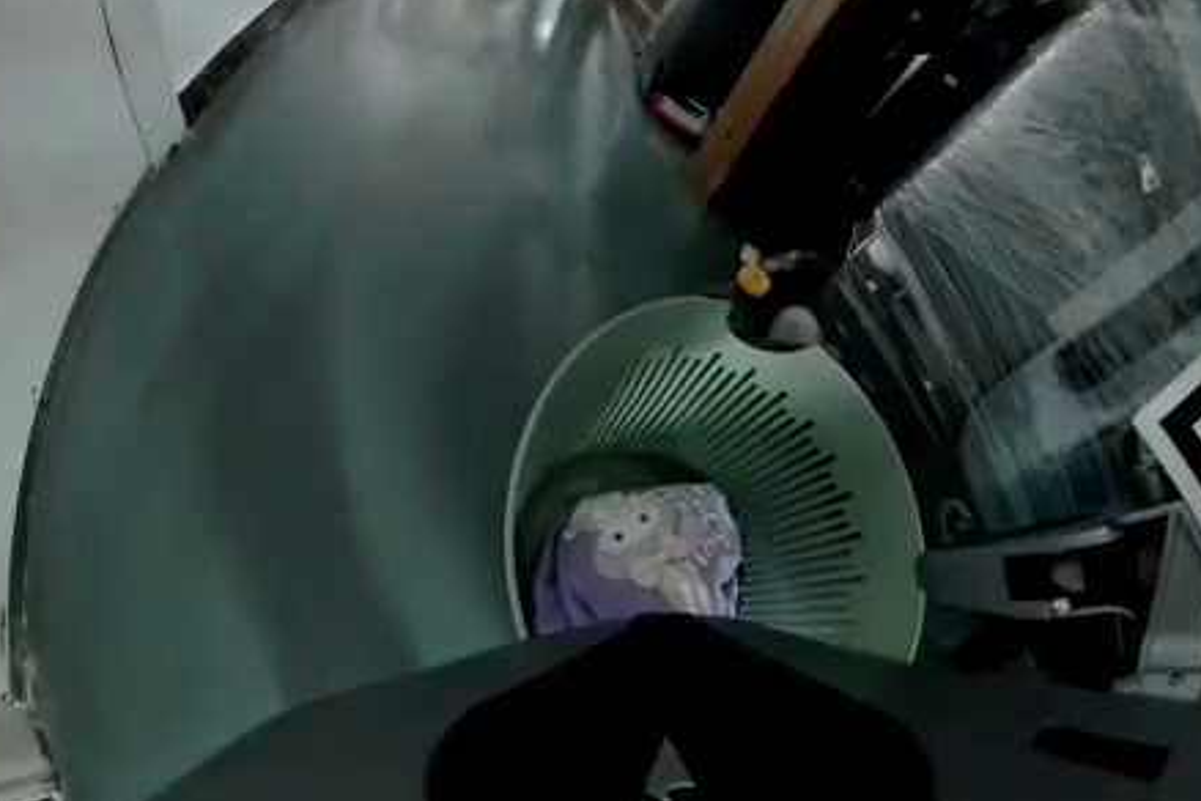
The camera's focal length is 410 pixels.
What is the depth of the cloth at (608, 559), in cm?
44.8
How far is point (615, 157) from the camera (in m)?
0.868
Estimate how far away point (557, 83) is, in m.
0.942
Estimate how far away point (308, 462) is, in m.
0.398
